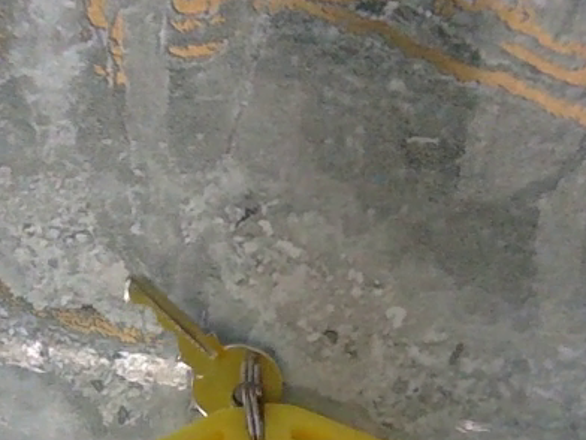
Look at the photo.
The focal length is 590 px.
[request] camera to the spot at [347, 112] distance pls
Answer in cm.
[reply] roughly 8 cm
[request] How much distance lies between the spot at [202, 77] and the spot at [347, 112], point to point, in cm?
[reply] roughly 2 cm
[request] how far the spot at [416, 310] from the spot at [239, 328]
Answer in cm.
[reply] roughly 3 cm
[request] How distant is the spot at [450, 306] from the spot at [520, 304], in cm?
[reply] roughly 1 cm
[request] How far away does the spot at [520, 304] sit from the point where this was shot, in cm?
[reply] roughly 9 cm
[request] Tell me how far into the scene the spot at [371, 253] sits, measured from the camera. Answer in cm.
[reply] roughly 9 cm
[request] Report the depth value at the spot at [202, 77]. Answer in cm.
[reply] roughly 8 cm
